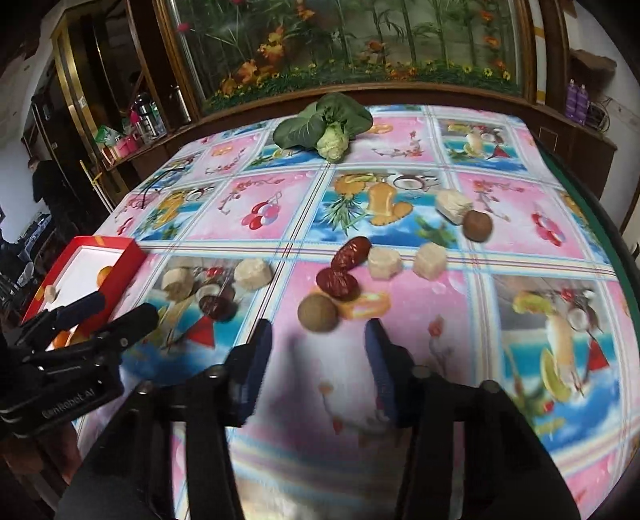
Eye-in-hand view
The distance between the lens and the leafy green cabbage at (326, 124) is 0.273 m.
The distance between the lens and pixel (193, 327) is 0.160 m.
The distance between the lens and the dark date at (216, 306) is 0.151 m.
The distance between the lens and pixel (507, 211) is 0.177 m.
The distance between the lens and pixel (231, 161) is 0.376 m.
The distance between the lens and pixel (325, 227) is 0.204 m.
